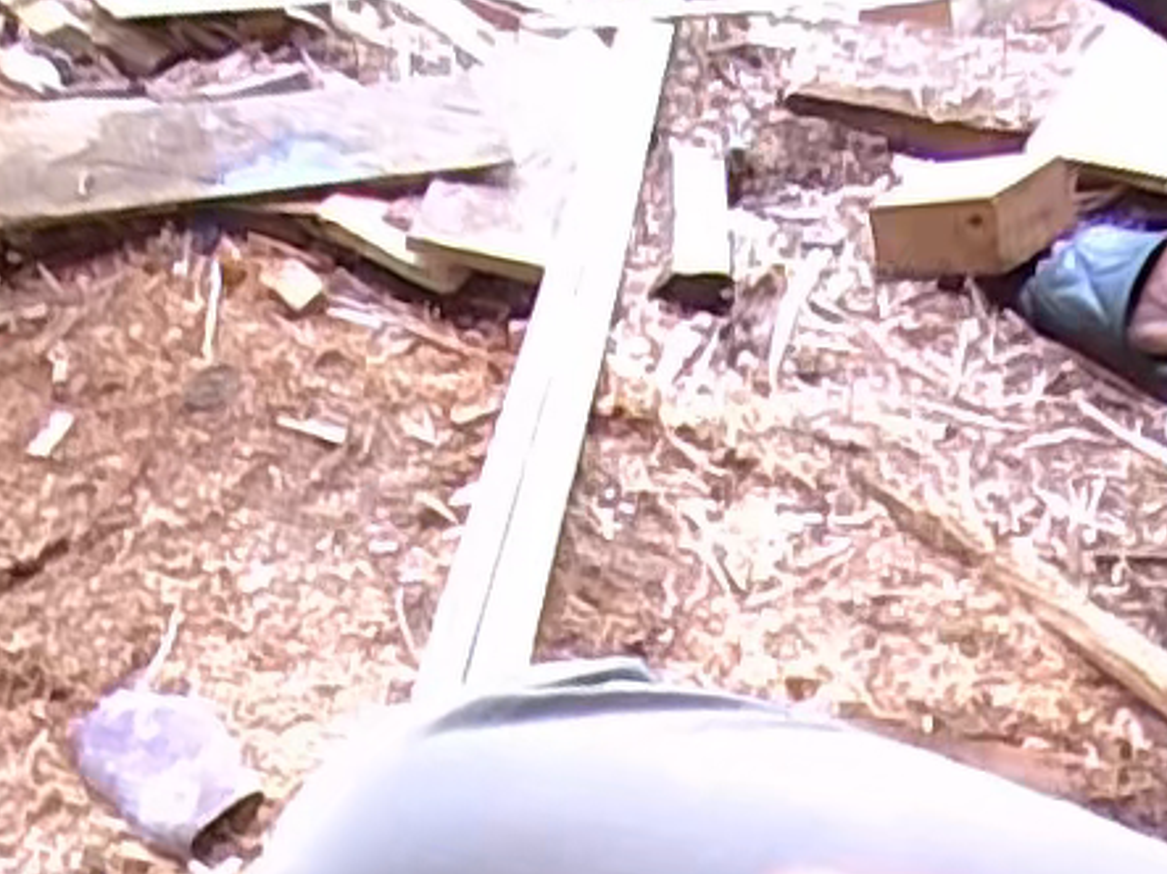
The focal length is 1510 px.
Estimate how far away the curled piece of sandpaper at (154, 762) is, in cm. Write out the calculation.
Edges: (104, 697), (216, 824)
Actual size ≈ 8.7 cm
Size in pixels = √((216 − 104)² + (824 − 697)²) = 169 px
Depth = focal length × actual size / size in pixels = 1510 × 8.7 / 169 = 77.7 cm
